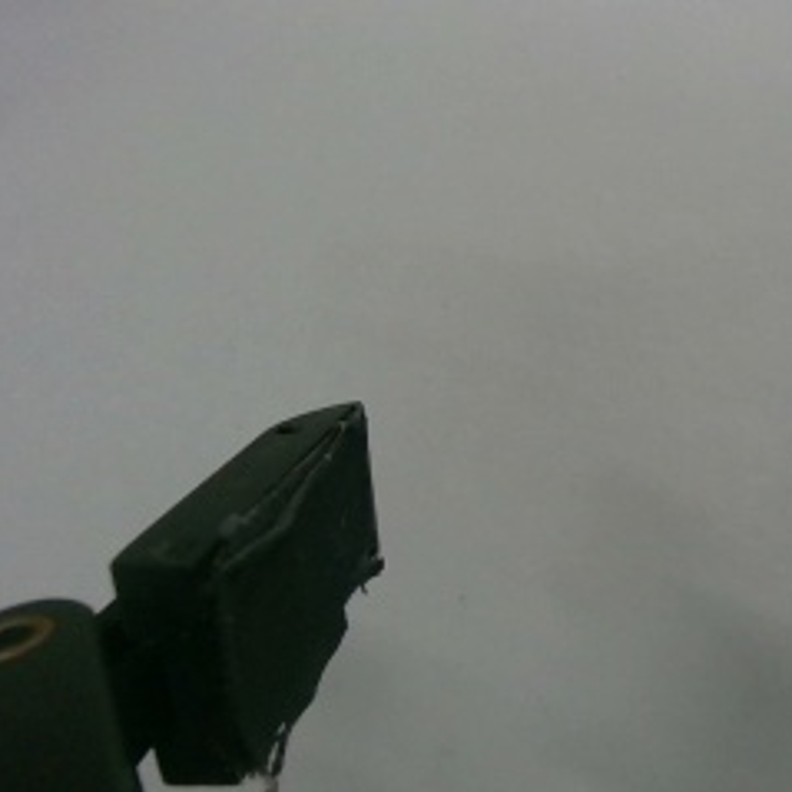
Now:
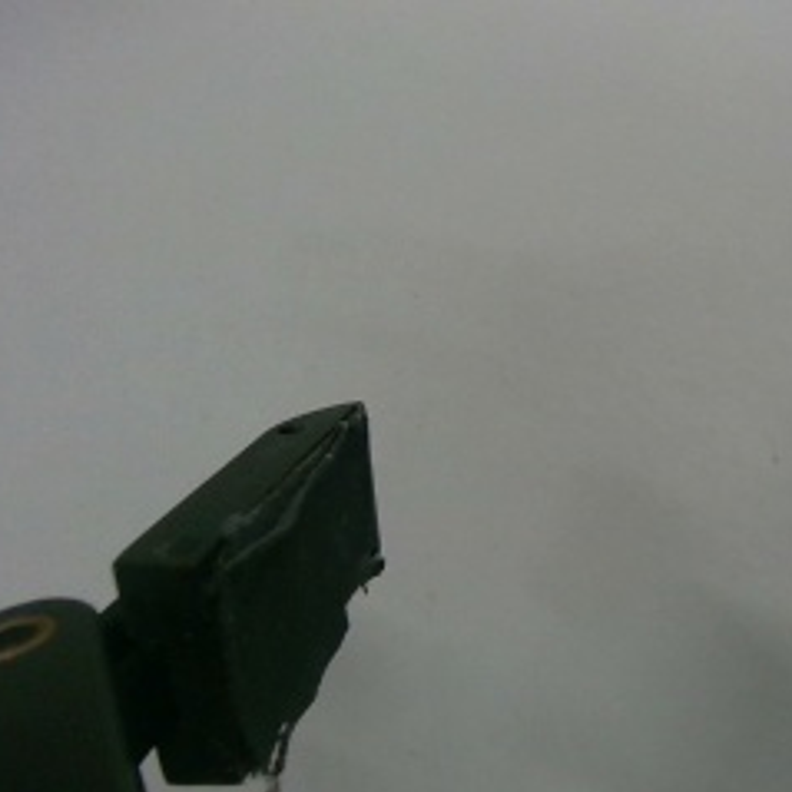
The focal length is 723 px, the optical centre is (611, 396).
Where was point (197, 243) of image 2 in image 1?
[230, 254]
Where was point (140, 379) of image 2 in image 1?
[177, 386]
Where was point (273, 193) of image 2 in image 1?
[303, 206]
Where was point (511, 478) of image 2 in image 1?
[535, 483]
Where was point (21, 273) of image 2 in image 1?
[63, 284]
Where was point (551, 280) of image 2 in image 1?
[573, 289]
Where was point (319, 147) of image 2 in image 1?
[347, 160]
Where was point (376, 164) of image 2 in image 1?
[402, 176]
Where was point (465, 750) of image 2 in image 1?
[491, 748]
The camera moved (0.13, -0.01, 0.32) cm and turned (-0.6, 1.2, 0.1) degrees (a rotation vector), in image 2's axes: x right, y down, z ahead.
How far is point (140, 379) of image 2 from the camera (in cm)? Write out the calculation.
In image 1: (177, 386)
Lens distortion: small
Without the rotation = (177, 386) rotated by (0.6, -1.2, -0.1) degrees = (156, 379)
Disparity in x = 156 - 140 = 16 px
Pixels from centre = 156 - 611 = -455 px
Depth = (focal length · move right - pixels from centre · move ahead) / disparity = (723 · 0.13 - (-455) · 0.32) / 16 = (93.99 - (-145.6)) / 16 = 239.59 / 16 = 15.0 cm
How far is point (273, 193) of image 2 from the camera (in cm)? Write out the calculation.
In image 1: (303, 206)
Lens distortion: small
Without the rotation = (303, 206) rotated by (0.6, -1.2, -0.1) degrees = (284, 197)
Disparity in x = 284 - 273 = 11 px
Pixels from centre = 284 - 611 = -327 px
Depth = (focal length · move right - pixels from centre · move ahead) / disparity = (723 · 0.13 - (-327) · 0.32) / 11 = (93.99 - (-104.64)) / 11 = 198.63 / 11 = 18.1 cm
